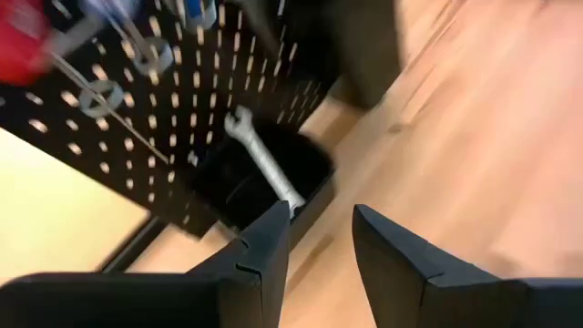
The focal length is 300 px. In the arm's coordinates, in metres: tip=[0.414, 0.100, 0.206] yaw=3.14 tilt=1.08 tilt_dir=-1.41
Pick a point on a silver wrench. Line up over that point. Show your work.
Silver wrench: pixel (240, 128)
Where the gripper would land: below the picture
Gap right in the picture ~ -0.087 m
Gap up in the picture ~ 0.155 m
Picture right, in the arm's axes = (cos(yaw), sin(yaw)) = (cos(3.14), sin(3.14)) = (-1.000, 0.002)
Picture up, in the arm's axes = (-sin(yaw), cos(yaw)) = (-0.002, -1.000)
Move = gap right * picture right + gap up * picture up = -0.087 * (-1.000, 0.002) + 0.155 * (-0.002, -1.000) = (0.087, -0.155) m
Goal = tip + move = (0.414, 0.100) + (0.087, -0.155) = (0.501, -0.055) m
Length of the move = sqrt(0.087**2 + (-0.155)**2) = 0.178 m
Already lined up (within 0.02 m)? 0.178 >= 0.02, so no
